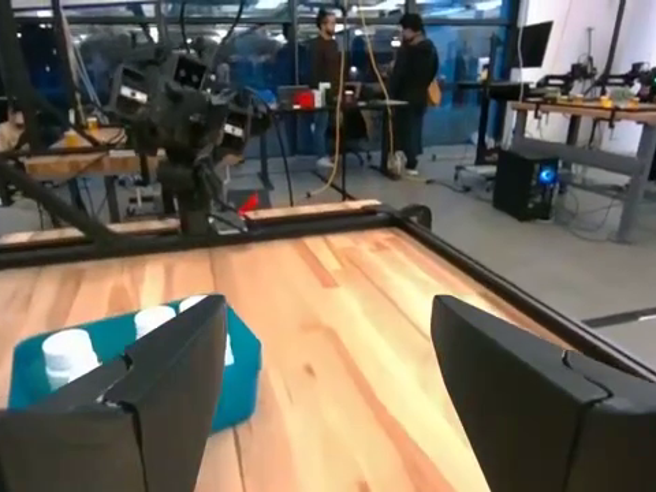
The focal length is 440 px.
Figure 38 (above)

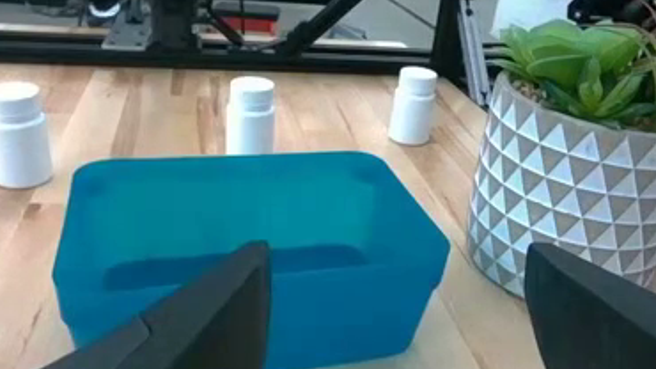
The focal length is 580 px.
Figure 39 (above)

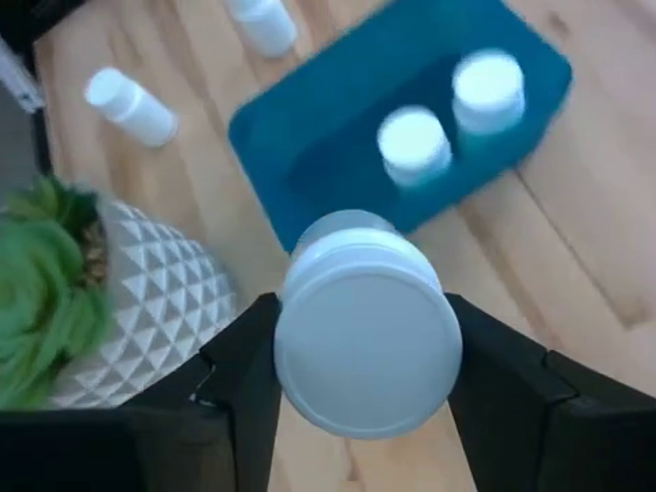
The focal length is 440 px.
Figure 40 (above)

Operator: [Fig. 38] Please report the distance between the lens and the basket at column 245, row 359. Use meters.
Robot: Approx. 0.36 m.
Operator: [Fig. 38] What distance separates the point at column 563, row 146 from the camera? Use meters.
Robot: Approx. 3.61 m.
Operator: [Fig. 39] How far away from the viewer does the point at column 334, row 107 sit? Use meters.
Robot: Approx. 0.83 m.
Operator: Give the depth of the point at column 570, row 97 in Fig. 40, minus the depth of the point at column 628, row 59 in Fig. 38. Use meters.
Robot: -3.96 m.
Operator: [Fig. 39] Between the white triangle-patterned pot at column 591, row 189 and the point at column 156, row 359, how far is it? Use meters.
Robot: Approx. 0.36 m.
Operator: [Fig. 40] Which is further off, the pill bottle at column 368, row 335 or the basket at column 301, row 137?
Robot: The basket.
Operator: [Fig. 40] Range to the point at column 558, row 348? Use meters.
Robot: Approx. 0.26 m.
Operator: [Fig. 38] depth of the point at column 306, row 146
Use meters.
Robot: Approx. 5.00 m.
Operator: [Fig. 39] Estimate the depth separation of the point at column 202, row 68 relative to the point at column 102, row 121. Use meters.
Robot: Approx. 0.21 m.
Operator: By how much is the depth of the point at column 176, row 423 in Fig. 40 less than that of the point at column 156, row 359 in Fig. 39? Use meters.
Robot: 0.02 m.
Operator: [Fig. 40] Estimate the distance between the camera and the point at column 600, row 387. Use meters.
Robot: Approx. 0.06 m.
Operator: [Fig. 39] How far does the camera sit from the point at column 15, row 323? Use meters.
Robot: Approx. 0.40 m.
